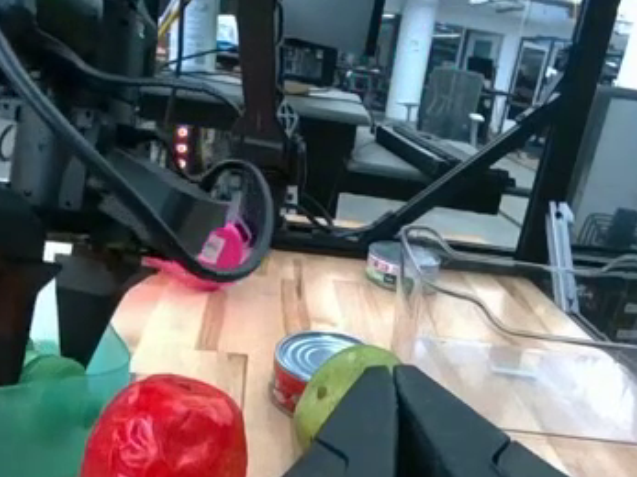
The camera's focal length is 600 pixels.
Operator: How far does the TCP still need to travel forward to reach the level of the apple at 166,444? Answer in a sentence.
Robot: Ignoring sideways offset, the apple at 166,444 is ahead of the fingertips along the tool axis by 12.8 centimetres.
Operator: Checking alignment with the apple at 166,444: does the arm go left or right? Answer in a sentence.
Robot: To bring the tool in line with the apple at 166,444, nudge it left.
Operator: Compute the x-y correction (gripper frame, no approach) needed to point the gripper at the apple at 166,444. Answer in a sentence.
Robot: The in-plane displacement from the gripper axis to the apple at 166,444 amounts to 8.8 centimetres left and 10.3 centimetres down.
